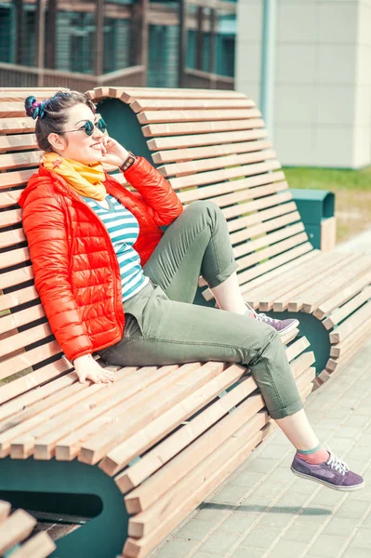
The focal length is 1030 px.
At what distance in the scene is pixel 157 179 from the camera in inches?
176

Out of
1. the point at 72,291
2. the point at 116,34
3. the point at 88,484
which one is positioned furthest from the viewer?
the point at 116,34

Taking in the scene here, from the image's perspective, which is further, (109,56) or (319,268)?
(109,56)

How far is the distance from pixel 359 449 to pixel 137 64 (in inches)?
739

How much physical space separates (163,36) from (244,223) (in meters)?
26.1

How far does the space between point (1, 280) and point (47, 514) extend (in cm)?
94

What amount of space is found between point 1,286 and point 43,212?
1.01 ft

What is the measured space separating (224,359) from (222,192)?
84.6 inches

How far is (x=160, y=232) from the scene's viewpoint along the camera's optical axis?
4566mm

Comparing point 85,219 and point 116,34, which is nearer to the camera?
point 85,219

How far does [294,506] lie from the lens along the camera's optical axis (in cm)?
402

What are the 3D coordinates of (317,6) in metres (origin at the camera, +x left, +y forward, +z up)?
(-2.85, 22.17, 5.90)

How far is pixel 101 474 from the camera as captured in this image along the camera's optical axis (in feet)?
9.95

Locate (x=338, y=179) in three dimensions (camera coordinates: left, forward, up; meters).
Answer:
(-2.97, 19.84, 1.91)

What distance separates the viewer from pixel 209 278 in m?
4.41

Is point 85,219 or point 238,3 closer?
point 85,219

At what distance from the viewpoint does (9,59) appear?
1050 inches

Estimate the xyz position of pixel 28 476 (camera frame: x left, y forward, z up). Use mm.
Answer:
(478, 3123, -601)

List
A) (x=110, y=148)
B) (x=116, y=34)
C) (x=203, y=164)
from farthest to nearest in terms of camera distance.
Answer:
(x=116, y=34), (x=203, y=164), (x=110, y=148)

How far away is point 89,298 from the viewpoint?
3.73 metres

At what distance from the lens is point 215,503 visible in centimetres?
405

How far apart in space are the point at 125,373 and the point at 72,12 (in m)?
26.3

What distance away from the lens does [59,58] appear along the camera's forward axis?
28.9 meters
